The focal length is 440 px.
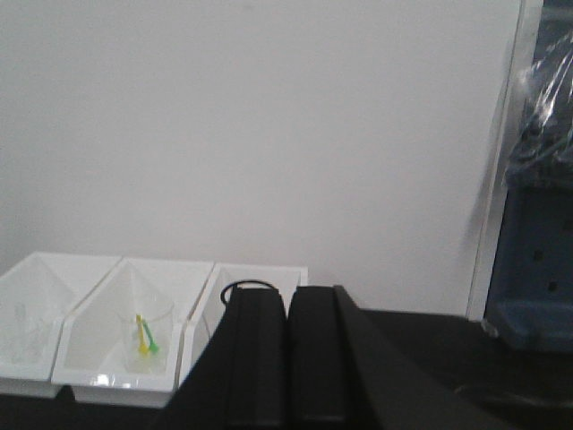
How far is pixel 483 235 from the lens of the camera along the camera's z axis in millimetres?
750

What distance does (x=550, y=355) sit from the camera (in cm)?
70.4

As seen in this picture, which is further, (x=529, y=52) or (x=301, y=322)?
(x=529, y=52)

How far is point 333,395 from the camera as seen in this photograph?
77mm

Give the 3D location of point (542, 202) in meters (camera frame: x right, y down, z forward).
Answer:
(0.400, 0.001, 0.699)

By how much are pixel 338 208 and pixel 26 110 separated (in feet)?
1.82

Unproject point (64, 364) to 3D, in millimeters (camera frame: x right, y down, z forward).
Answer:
(-282, 204, 560)

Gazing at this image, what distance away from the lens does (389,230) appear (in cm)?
76.8

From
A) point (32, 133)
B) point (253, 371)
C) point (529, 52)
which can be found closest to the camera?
point (253, 371)

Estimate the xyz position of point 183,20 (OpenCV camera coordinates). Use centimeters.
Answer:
(-15.9, -28.1, 68.2)

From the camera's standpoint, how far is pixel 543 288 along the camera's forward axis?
2.462ft

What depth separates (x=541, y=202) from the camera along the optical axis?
698 millimetres

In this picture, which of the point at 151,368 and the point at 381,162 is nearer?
the point at 151,368

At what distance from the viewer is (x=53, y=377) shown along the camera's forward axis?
1.816 ft

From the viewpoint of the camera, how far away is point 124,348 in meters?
0.66

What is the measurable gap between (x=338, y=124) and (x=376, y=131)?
0.06m

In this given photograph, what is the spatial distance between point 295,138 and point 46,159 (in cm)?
43.6

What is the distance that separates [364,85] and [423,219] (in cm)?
24.8

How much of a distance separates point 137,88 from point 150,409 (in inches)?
19.03

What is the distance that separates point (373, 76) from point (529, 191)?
0.987 feet

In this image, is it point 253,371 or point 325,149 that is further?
point 325,149

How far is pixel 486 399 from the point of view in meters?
0.62

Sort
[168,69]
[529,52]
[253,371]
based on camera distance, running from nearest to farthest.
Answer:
[253,371] < [529,52] < [168,69]
